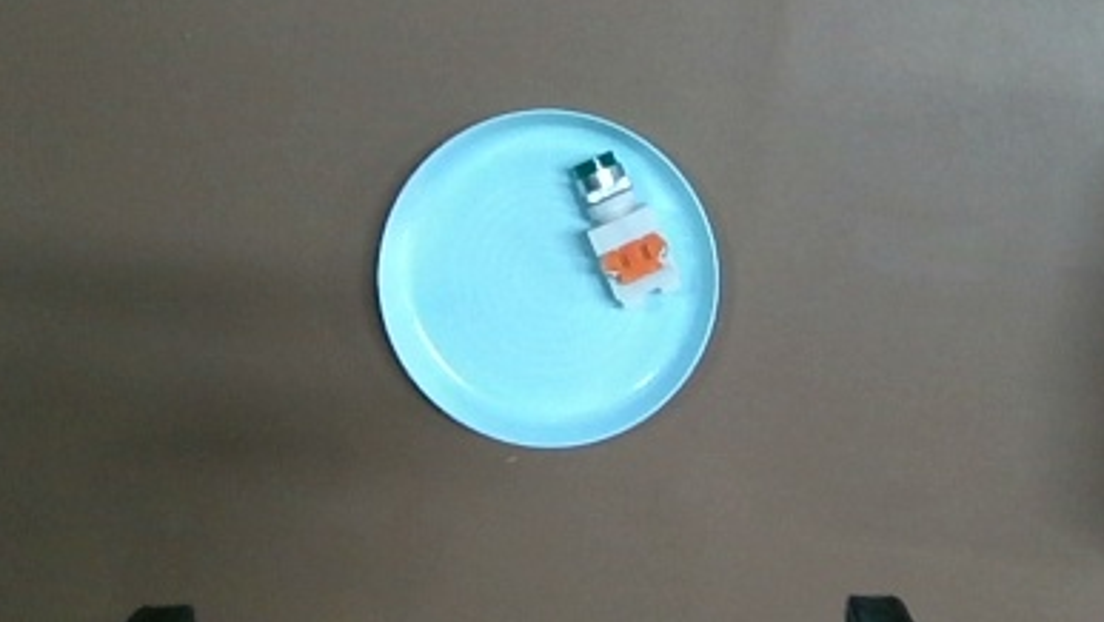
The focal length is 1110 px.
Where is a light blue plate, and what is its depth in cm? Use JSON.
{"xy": [512, 335], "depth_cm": 61.2}
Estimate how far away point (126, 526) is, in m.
0.634
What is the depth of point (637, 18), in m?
0.595
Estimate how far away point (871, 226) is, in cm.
60.2
